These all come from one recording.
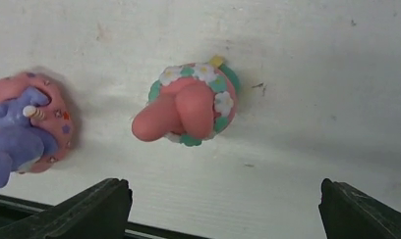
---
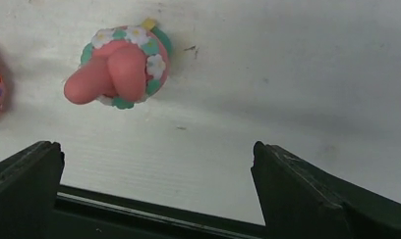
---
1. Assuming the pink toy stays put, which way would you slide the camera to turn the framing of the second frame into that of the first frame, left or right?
Left.
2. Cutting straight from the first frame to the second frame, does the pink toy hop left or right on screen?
Left.
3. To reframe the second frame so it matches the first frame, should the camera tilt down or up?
Up.
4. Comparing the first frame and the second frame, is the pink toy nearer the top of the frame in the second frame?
Yes.
